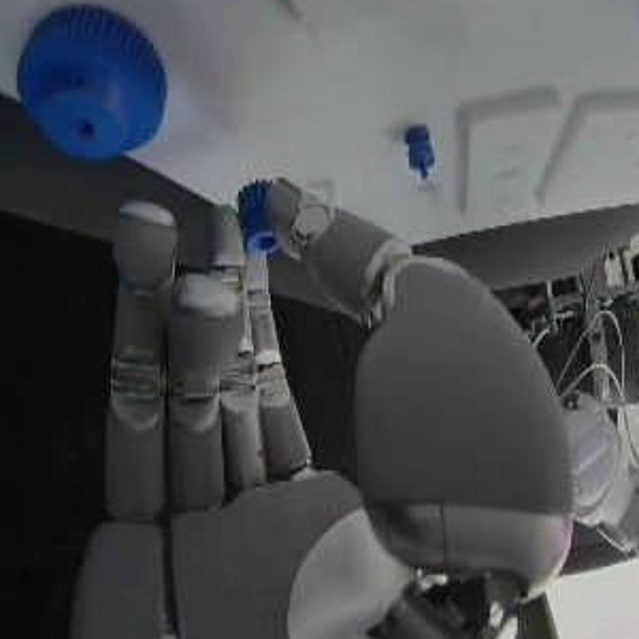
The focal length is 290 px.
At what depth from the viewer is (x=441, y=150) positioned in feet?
0.483

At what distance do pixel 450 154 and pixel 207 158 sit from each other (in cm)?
14.1

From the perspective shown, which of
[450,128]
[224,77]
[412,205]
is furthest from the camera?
[412,205]

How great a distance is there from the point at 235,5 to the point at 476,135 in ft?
0.396

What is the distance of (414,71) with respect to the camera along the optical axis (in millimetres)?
98

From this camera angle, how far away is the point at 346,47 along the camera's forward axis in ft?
0.289

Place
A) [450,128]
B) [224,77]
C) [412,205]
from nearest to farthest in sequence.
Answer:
[224,77], [450,128], [412,205]

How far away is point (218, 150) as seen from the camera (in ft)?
0.448

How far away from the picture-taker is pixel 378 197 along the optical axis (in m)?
0.198

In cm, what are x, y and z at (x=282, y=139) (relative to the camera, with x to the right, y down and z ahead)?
(-1.9, -7.4, 13.6)

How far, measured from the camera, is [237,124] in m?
0.121

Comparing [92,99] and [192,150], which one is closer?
[92,99]

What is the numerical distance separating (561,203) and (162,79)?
29.5 cm

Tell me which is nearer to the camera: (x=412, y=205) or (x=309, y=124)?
(x=309, y=124)

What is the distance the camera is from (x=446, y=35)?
0.080 meters

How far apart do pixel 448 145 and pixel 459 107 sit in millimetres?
29

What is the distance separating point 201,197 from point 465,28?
0.172 metres

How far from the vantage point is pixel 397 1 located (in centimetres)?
6.8

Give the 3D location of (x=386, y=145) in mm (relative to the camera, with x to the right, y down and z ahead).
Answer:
(38, -77, 146)

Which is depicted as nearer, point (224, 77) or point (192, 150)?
point (224, 77)

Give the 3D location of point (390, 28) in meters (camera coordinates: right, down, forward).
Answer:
(0.025, -0.082, 0.079)

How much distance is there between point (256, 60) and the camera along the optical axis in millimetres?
91
